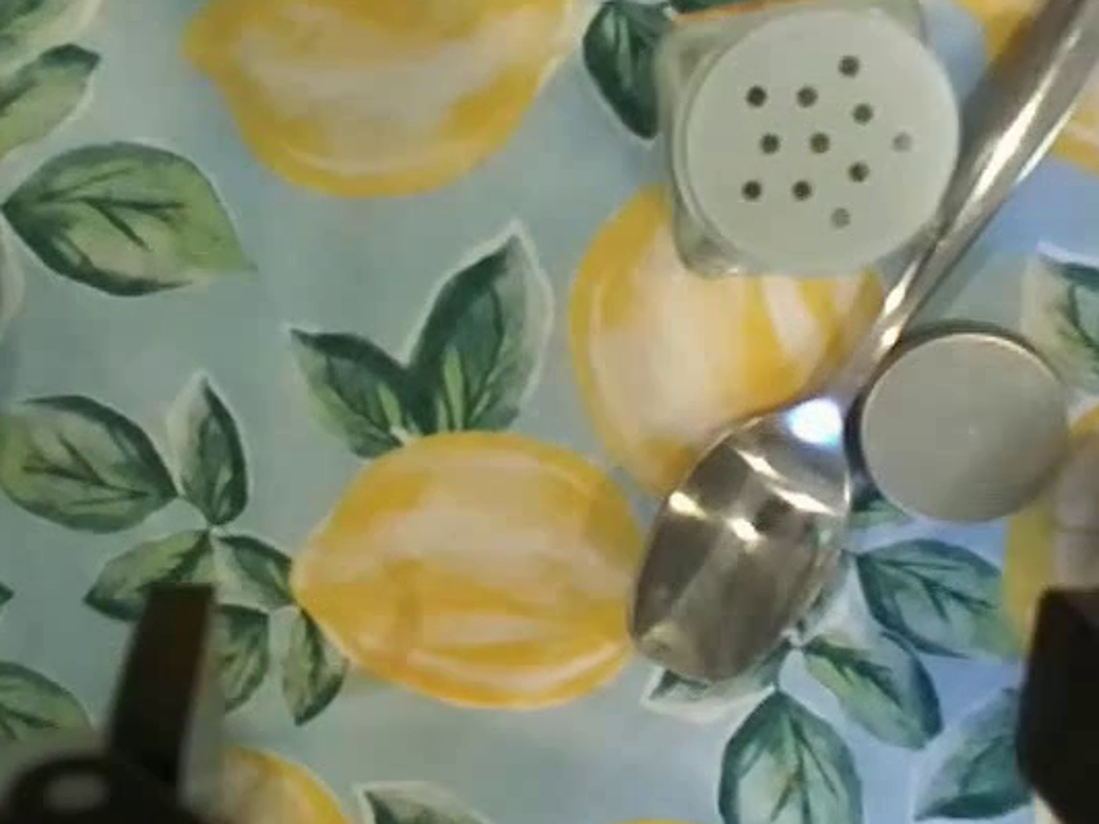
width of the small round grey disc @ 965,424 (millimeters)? Approximately 44 millimeters.
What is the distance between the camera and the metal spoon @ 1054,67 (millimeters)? Approximately 306 millimeters.
